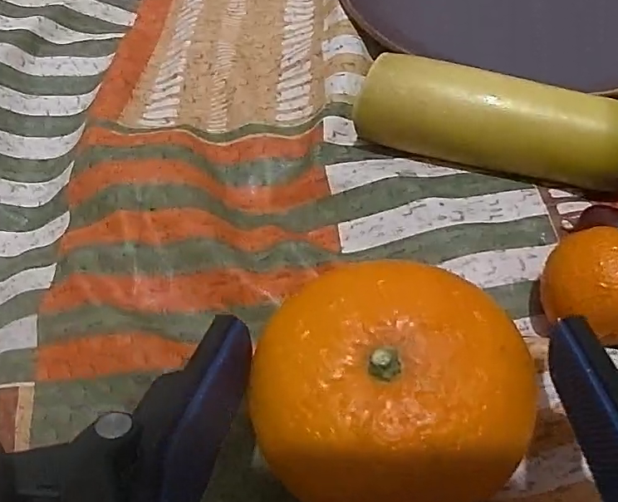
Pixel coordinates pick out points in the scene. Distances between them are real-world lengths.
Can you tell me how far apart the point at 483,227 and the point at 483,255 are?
0.012 metres

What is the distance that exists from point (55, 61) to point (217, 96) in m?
0.099

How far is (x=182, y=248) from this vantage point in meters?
0.166

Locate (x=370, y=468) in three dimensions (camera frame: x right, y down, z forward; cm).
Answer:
(1.0, 4.1, 9.0)

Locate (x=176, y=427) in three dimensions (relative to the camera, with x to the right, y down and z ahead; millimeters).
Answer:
(-23, 29, 80)

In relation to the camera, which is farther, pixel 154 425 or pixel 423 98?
pixel 423 98

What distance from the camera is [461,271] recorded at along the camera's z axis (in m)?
0.157

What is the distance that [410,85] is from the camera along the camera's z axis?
17.2cm

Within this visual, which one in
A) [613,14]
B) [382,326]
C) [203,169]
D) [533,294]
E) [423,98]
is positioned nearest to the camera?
[382,326]

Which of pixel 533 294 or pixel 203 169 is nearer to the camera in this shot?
pixel 533 294

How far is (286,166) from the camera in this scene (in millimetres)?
195

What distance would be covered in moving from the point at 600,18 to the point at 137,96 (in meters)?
0.246

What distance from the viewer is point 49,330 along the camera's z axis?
15.7cm

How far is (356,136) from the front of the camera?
19.6cm

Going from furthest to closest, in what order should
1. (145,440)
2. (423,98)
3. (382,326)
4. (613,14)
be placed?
(613,14) > (423,98) > (382,326) > (145,440)

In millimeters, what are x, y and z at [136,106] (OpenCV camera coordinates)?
(-80, -62, 217)

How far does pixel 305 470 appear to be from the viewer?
0.096m

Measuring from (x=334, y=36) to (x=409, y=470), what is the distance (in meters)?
0.201

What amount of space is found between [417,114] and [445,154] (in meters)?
0.018

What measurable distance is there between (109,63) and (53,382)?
165 millimetres

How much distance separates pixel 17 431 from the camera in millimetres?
142

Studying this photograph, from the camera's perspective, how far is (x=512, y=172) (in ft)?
0.578

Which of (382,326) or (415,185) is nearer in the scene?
(382,326)
